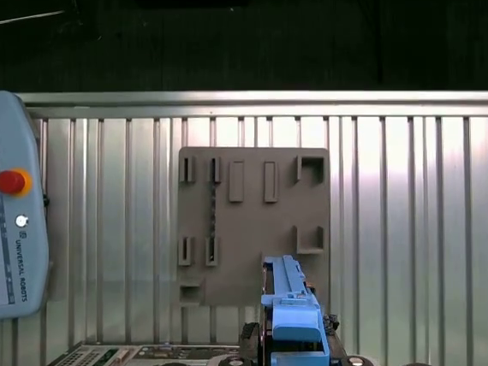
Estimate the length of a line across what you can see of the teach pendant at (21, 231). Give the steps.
Actual span ≈ 27.9 cm
Edges: (21, 101), (21, 316)
Span in the image = 316 − 101 = 215 px
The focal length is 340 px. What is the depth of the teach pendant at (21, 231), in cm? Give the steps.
Distance from the camera = focal length × actual span ÷ span in the image = 340 × 27.9 ÷ 215 = 44.1 cm
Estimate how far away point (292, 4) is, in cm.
129.9
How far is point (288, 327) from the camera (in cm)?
12.3
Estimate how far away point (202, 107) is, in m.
0.475
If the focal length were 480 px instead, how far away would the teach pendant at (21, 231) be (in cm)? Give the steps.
Distance from the camera = focal length × actual span ÷ span in the image = 480 × 27.9 ÷ 215 = 62.3 cm
